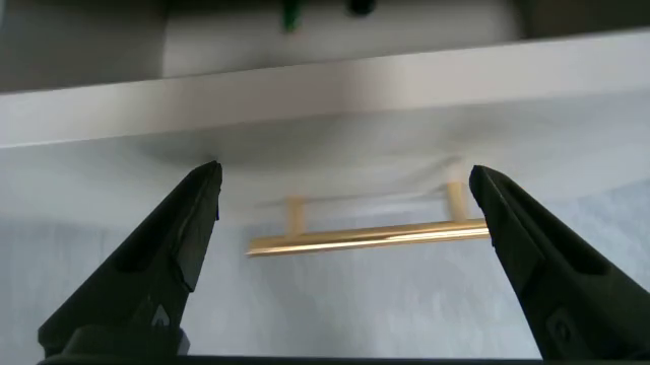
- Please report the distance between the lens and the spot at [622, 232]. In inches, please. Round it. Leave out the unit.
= 25
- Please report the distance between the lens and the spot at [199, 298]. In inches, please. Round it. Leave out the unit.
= 26
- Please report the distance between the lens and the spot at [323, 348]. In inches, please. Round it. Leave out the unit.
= 24
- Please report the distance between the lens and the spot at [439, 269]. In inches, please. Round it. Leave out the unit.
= 25
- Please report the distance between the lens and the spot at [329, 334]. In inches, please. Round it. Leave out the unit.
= 24
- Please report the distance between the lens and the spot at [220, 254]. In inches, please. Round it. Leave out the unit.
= 25
